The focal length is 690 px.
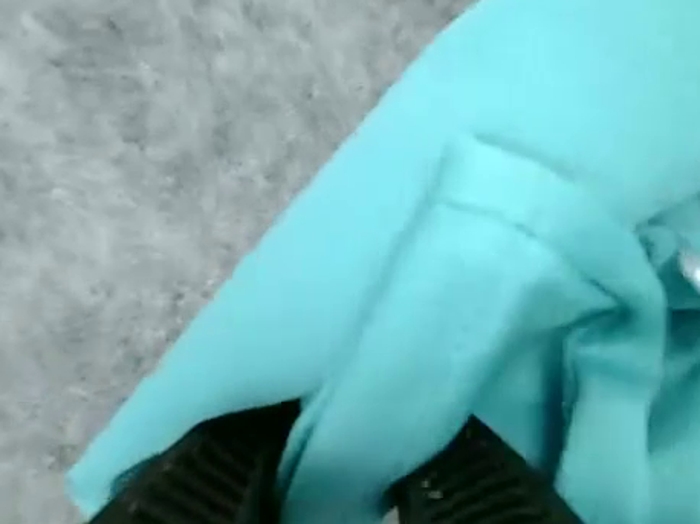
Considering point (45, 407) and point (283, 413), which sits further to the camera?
point (45, 407)

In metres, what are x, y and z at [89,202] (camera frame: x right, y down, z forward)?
(-0.054, -0.012, 0.147)

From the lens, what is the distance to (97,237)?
0.488 feet

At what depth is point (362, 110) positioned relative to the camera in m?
0.14

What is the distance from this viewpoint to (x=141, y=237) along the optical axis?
149mm

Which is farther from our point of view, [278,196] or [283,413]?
[278,196]

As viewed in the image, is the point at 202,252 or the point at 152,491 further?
the point at 202,252

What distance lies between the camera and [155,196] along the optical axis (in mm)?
146

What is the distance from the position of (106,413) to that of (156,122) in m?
0.07

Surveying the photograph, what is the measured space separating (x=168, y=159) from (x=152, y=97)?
0.01m

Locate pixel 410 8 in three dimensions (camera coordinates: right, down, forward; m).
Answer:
(0.012, -0.049, 0.135)

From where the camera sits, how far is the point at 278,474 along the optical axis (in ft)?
0.35

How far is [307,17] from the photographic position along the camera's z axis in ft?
0.45

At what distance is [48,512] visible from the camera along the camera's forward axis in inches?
6.71

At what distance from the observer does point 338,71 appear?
0.14 m

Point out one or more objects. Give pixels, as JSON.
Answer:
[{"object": "light turquoise fabric shirt", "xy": [624, 113]}]

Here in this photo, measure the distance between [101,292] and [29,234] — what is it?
0.02m
